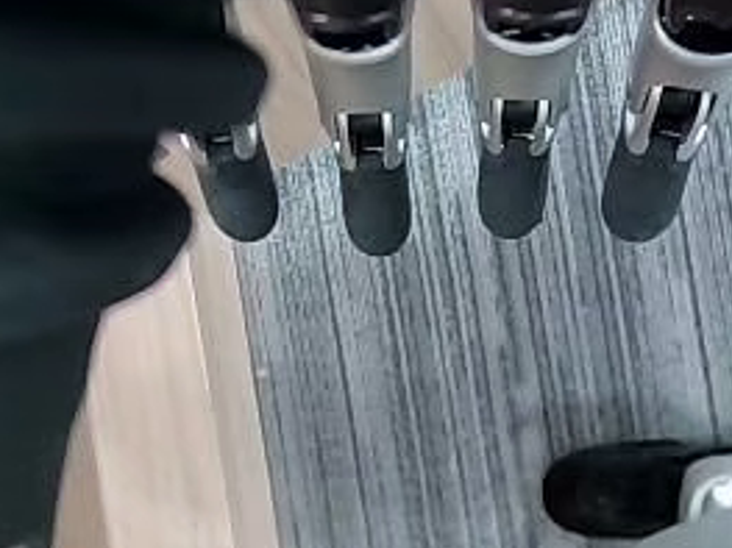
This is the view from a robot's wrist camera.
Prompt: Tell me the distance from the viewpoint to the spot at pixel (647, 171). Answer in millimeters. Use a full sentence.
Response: From where the picture was taken, the spot at pixel (647, 171) is about 167 millimeters away.

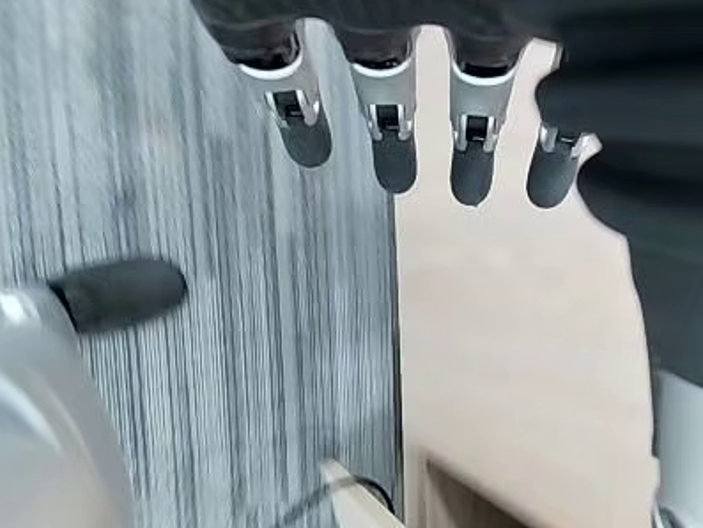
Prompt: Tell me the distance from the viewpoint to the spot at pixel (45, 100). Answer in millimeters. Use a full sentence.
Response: From where the picture was taken, the spot at pixel (45, 100) is about 566 millimeters away.

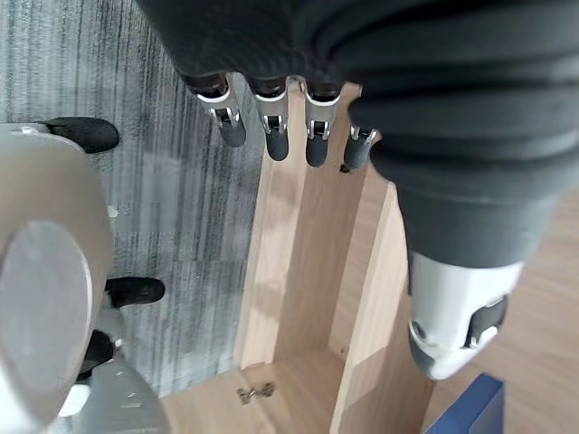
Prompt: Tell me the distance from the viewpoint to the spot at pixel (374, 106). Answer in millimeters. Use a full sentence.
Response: From where the picture was taken, the spot at pixel (374, 106) is about 63 millimeters away.

